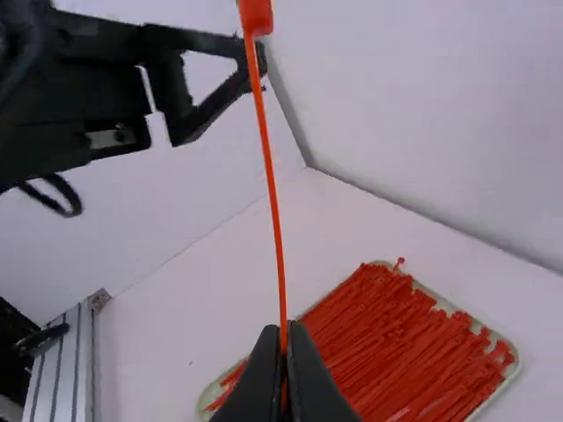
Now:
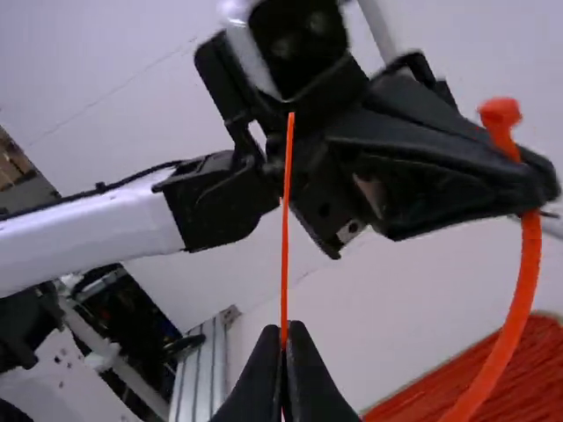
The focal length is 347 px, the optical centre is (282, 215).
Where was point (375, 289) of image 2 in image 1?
[246, 259]
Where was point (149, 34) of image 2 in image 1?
out of view
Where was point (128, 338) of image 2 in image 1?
out of view
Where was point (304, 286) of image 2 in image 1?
[180, 262]
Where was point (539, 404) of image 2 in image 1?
[370, 335]
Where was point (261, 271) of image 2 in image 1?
[132, 250]
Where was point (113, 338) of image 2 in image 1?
out of view
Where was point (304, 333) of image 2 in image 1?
on the gripper
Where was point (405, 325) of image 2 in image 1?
[272, 288]
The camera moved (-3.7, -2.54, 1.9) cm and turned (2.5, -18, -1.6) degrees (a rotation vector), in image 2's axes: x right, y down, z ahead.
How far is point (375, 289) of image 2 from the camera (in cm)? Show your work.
Same point in image 1: (246, 259)
Lens distortion: small
Corrected for the turn = (246, 259) rotated by (-2.5, 18, 1.6) degrees = (355, 276)
Shift in x = 355 - 375 = -20 px
Pixels from centre = 355 - 282 = 73 px
Depth = (focal length × move right - pixels from centre × move ahead) / shift = (347 × (-3.7) - 73 × 1.9) / (-20) = (-1283.9 - 138.7) / (-20) = -1422.6 / (-20) = 71.1 cm
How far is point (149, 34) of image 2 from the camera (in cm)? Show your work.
Same point in image 1: out of view, so can't triangulate
Estimated depth ≈ 68.0 cm
